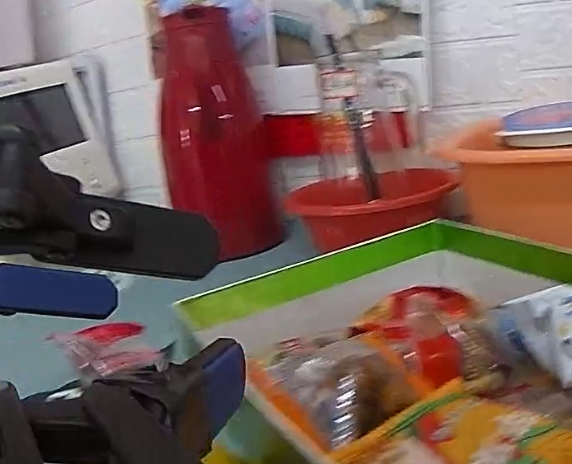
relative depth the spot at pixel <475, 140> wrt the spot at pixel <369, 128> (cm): -12.6
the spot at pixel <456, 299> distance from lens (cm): 36.4
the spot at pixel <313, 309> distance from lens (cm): 41.8
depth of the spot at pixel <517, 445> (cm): 18.7
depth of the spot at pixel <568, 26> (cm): 58.8
